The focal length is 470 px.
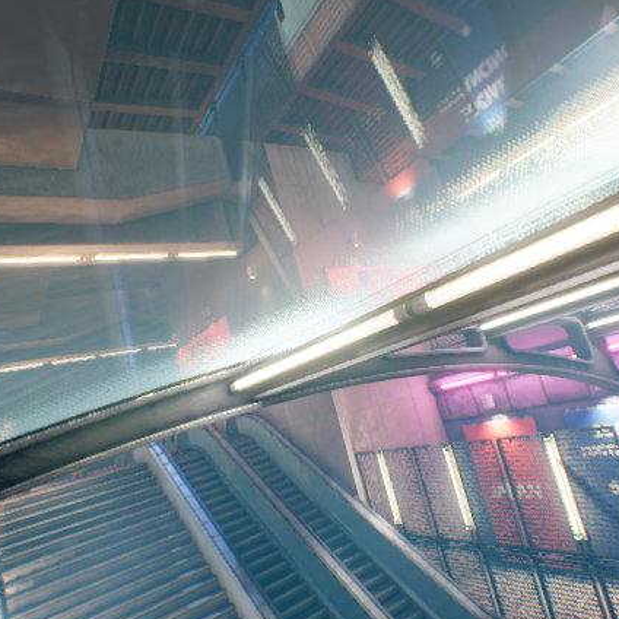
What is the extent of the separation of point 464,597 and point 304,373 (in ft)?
31.2

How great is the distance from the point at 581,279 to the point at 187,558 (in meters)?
12.0

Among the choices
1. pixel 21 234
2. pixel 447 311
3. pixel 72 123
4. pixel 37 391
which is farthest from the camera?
pixel 37 391

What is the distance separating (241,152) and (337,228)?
3.94m

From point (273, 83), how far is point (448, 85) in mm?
5257

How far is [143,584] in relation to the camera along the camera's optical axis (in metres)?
10.6

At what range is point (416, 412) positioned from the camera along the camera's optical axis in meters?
15.4

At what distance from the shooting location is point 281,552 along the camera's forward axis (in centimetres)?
1225

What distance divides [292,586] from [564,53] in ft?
51.4

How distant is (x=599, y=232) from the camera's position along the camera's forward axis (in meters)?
1.58

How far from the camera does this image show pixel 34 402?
4135 centimetres

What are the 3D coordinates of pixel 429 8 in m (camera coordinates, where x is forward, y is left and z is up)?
(11.99, -3.04, 7.47)

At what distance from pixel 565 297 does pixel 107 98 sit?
12089 mm

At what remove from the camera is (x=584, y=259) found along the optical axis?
186 centimetres

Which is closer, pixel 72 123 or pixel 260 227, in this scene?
pixel 72 123

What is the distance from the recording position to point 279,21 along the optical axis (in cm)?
1415

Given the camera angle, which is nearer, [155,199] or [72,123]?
[72,123]

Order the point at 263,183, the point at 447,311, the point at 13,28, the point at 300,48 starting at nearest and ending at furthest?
the point at 447,311 < the point at 13,28 < the point at 300,48 < the point at 263,183

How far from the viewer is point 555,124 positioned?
1678 cm

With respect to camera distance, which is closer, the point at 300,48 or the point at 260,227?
the point at 300,48

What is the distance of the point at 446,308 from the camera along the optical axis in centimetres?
245

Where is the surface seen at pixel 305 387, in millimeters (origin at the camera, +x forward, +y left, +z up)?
(4592, 27, -787)

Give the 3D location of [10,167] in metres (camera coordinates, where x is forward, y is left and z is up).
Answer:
(11.57, 7.01, 3.31)
